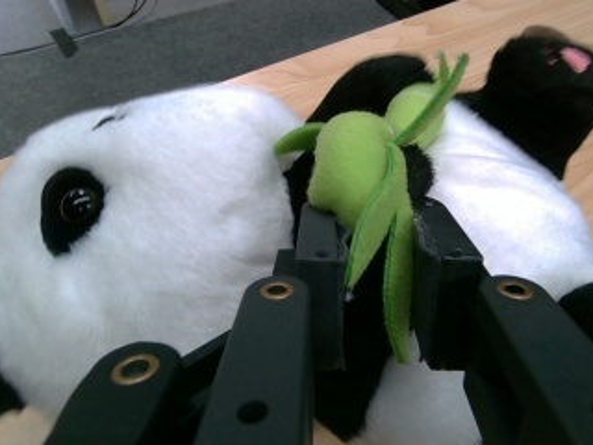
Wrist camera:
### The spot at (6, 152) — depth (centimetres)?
The camera is 107 centimeters from the spot at (6, 152).

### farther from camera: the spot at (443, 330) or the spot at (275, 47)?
Farther: the spot at (275, 47)

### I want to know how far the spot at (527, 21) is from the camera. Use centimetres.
It's 35 centimeters away.

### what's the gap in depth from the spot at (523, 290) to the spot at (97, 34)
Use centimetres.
Depth difference is 123 centimeters.

